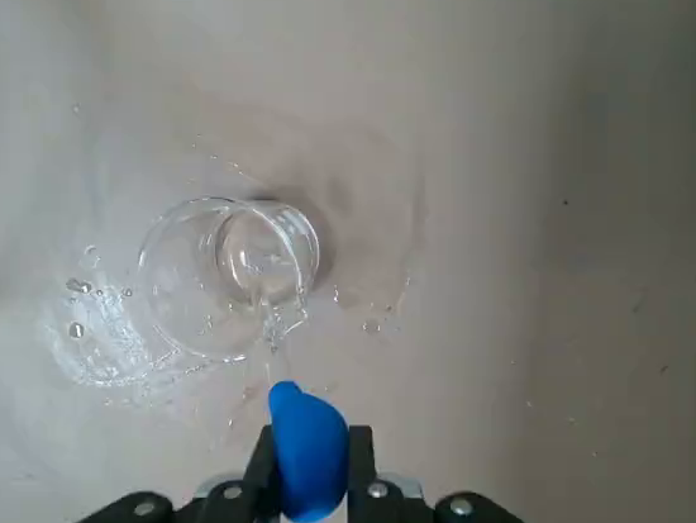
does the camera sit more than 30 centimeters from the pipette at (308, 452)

No

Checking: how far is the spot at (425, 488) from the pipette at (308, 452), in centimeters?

32.1 centimeters

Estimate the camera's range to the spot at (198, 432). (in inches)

16.1 inches

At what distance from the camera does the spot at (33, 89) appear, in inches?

14.8 inches

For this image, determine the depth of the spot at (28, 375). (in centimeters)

40.8 centimeters

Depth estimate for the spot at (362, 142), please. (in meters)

0.372 meters

